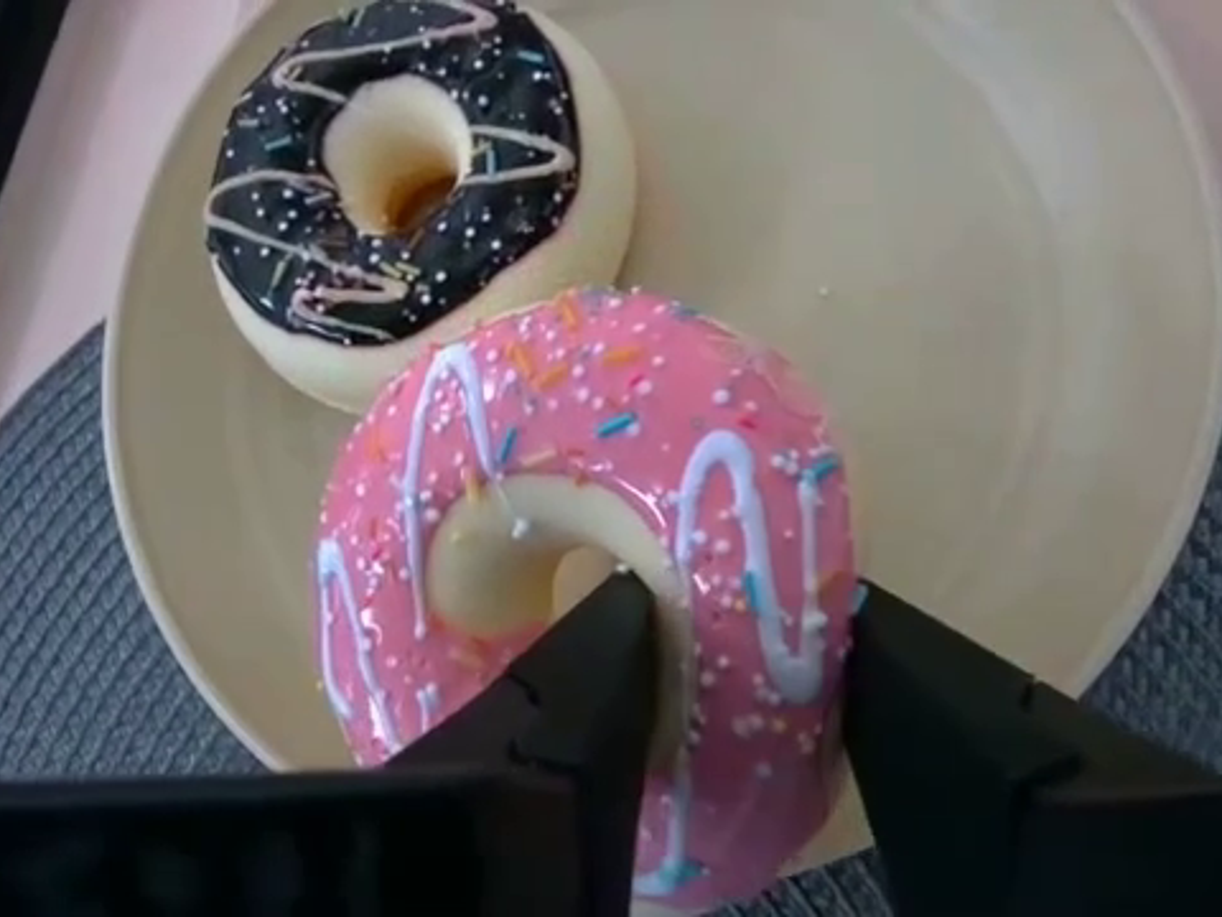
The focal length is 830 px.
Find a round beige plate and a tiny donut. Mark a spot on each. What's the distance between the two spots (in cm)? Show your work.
Round beige plate: at (933, 212), depth ≈ 15.4 cm
Tiny donut: at (428, 243), depth ≈ 14.1 cm
Gap in the image plane ≈ 9.1 cm
Depth gap = 15.4 − 14.1 = 1.3 cm
Straight-line distance = √(gap in the image plane² + depth gap²) = √(9.1² + 1.3²) = 9.2 cm
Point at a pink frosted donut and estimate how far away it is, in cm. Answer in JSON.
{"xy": [604, 429], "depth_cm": 9.4}
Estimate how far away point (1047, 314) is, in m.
0.14
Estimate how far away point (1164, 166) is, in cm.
13.2
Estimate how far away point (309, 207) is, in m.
0.15
